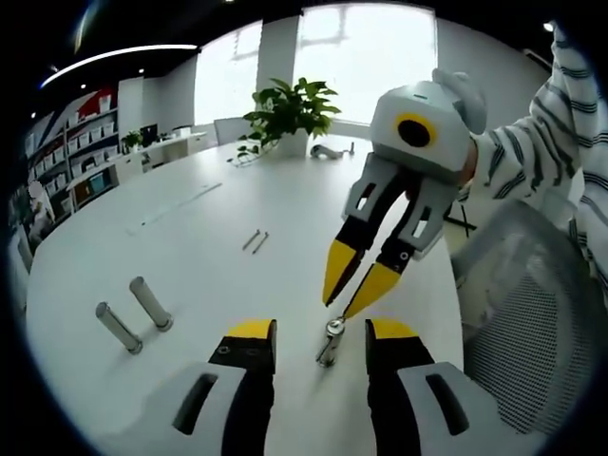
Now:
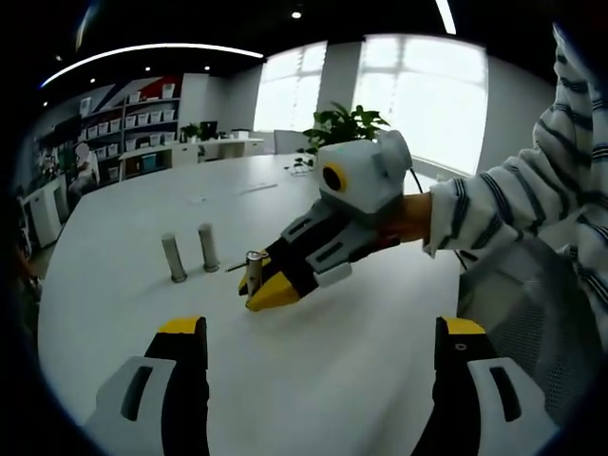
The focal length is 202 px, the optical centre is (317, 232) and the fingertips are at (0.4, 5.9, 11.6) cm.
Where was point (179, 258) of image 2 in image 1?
[122, 326]
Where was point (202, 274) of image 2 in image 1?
[157, 335]
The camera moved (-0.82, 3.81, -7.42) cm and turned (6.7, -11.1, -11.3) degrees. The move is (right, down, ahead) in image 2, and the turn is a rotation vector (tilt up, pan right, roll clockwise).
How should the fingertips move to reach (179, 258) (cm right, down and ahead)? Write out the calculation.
Same point in image 1: (122, 326)
Lens distortion: too large to triangulate
Depth ~ 21.1 cm
Right of the camera ~ -17.6 cm
Down from the camera ~ 3.4 cm
From the fingertips = (right, down, depth) - fingertips = (-17.6, 3.4, 21.1) - (0.4, 5.9, 11.6) = (-18.0, -2.5, 9.5) cm
Between the fingers? no
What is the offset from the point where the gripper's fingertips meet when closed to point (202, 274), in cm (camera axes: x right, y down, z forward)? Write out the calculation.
Same point in image 1: (157, 335)
Lens distortion: too large to triangulate
Depth ~ 24.1 cm
Right of the camera ~ -15.8 cm
Down from the camera ~ 5.8 cm
From the fingertips = (right, down, depth) - fingertips = (-15.8, 5.8, 24.1) - (0.4, 5.9, 11.6) = (-16.2, -0.1, 12.5) cm
Between the fingers? no
